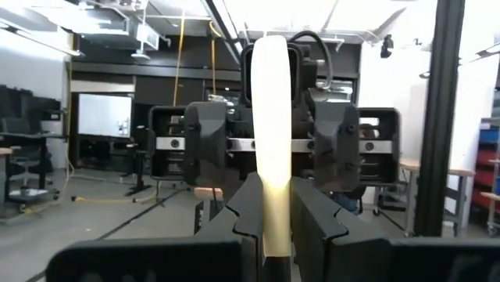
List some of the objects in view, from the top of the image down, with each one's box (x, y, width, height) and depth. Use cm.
black computer monitor: [0, 85, 33, 33], 332.8 cm
white projector screen: [78, 93, 55, 45], 484.1 cm
black office chair: [1, 118, 51, 68], 353.0 cm
black desk: [0, 132, 65, 72], 317.1 cm
wooden top workbench: [0, 147, 13, 9], 270.9 cm
red storage bin: [477, 150, 19, 16], 365.2 cm
red storage bin: [474, 170, 20, 17], 362.7 cm

